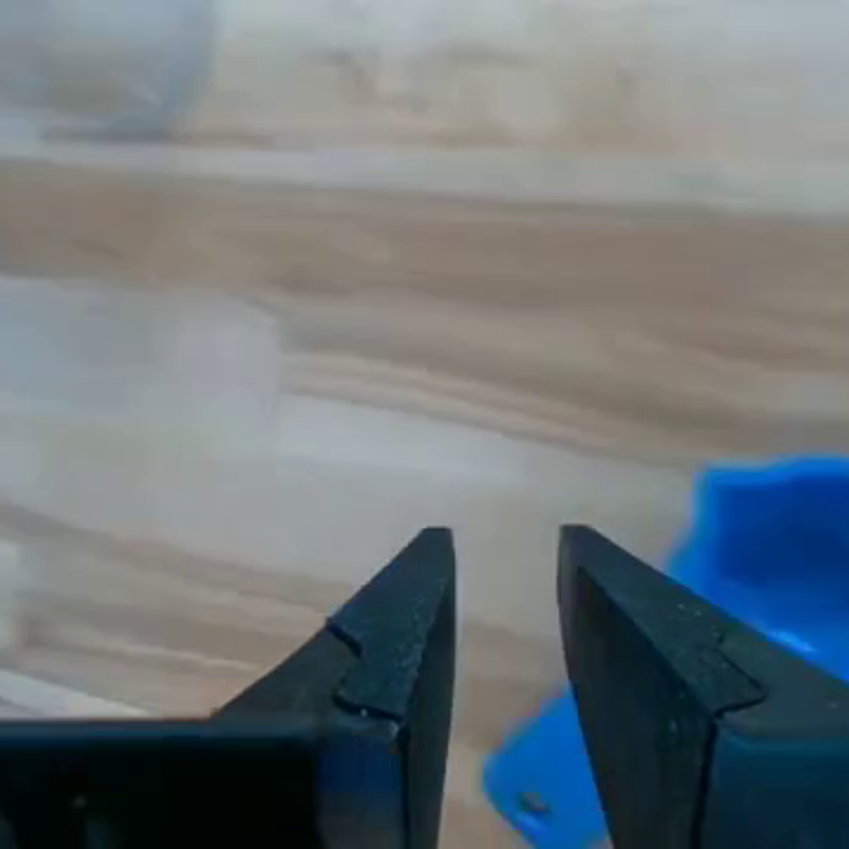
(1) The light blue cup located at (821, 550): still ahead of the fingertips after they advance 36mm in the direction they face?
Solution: Yes
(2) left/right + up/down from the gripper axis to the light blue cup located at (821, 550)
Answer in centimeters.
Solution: Right: 7.3cm and down: 2.8cm
